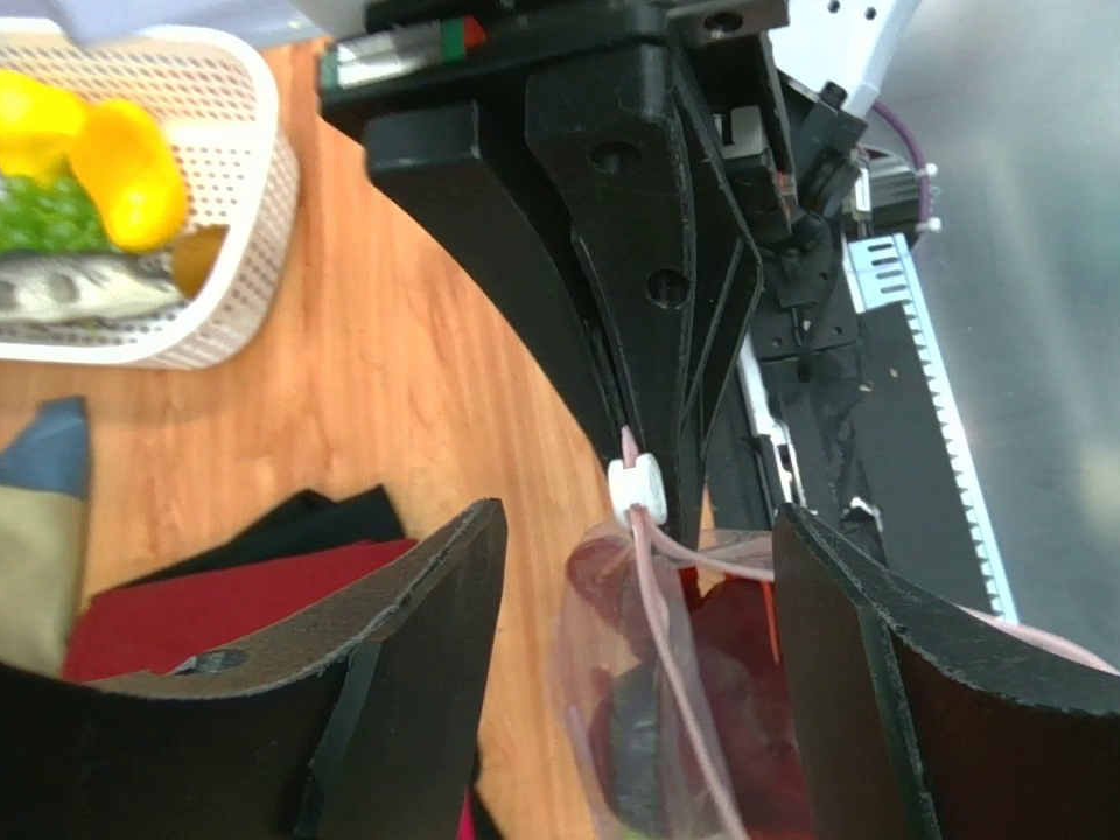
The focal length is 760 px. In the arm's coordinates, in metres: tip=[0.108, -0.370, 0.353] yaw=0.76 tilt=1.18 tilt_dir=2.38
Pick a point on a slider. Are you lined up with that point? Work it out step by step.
Slider: pixel (638, 487)
Going straight down, the gripper lands at: (711, 618)
Offset right in the image ≈ -0.002 m
Offset up in the image ≈ 0.012 m
Image right, in the arm's axes = (cos(yaw), sin(yaw)) = (cos(0.76), sin(0.76)) = (0.725, 0.689)
Image up, in the arm's axes = (-sin(yaw), cos(yaw)) = (-0.689, 0.725)
Move = offset right * image right + offset up * image up = -0.002 * (0.725, 0.689) + 0.012 * (-0.689, 0.725) = (-0.010, 0.007) m
Goal = tip + move = (0.108, -0.370) + (-0.010, 0.007) = (0.098, -0.363) m
Length of the move = sqrt((-0.010)^2 + 0.007^2) = 0.012 m
Lined up (within 0.02 m)? 0.012 < 0.02, so yes
